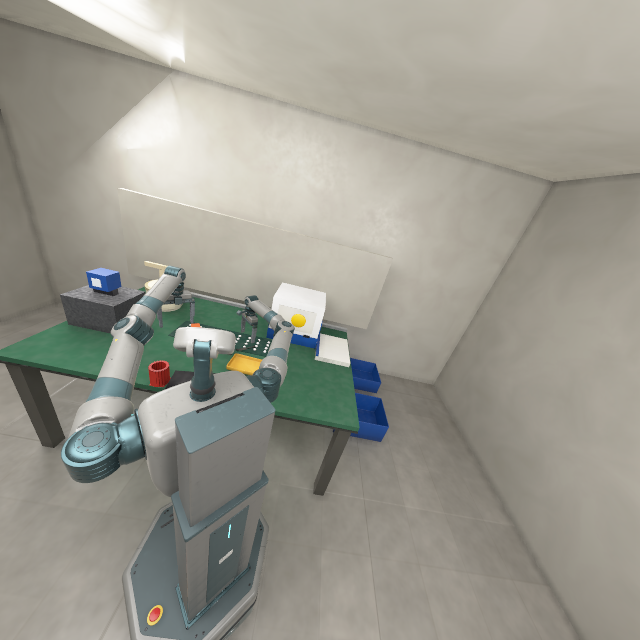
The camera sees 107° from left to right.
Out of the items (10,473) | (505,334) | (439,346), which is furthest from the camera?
(439,346)

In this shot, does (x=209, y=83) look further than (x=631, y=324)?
Yes

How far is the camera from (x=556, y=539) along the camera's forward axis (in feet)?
4.772

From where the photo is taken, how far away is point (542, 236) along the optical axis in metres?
2.012

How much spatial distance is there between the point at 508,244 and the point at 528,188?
1.556 feet

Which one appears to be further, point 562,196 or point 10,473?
point 562,196

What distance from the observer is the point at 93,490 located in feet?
4.354

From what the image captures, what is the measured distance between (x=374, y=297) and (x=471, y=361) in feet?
4.301

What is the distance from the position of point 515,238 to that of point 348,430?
241.2cm

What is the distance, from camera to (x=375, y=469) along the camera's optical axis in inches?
72.34

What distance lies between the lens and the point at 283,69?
54.07 inches

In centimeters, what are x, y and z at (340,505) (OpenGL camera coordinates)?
(13.7, -124.1, -155.7)

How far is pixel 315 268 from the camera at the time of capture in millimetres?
2111

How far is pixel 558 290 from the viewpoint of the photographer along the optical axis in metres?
1.781

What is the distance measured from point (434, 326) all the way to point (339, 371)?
1.591 meters

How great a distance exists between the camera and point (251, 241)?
2028mm

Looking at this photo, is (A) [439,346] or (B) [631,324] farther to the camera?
(A) [439,346]

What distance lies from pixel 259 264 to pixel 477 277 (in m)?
2.203

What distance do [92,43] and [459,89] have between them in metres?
2.611

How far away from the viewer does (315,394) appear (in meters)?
1.398

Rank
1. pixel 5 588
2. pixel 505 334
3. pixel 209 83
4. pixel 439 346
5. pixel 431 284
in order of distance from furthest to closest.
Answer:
pixel 439 346 → pixel 431 284 → pixel 505 334 → pixel 209 83 → pixel 5 588

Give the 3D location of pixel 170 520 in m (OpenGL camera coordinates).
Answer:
(-0.705, -0.945, -1.097)

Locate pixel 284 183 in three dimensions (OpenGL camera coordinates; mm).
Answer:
(-321, 1234, -2103)
